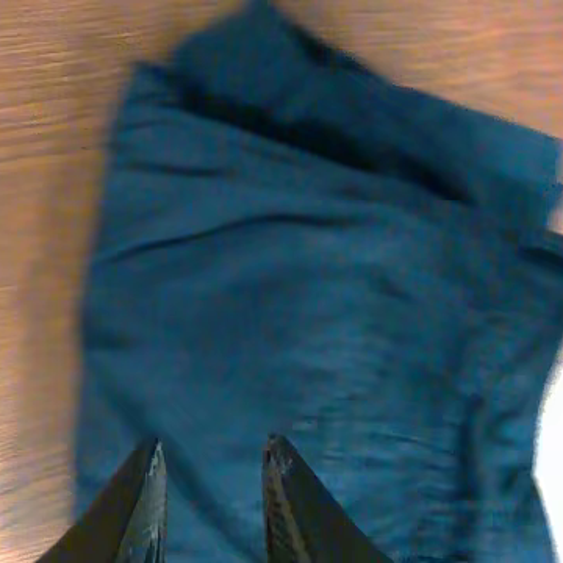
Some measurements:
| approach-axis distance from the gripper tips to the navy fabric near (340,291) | 17.5 cm |
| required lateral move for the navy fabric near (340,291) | right |
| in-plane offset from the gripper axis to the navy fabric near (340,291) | 6.6 cm right; 5.4 cm down |
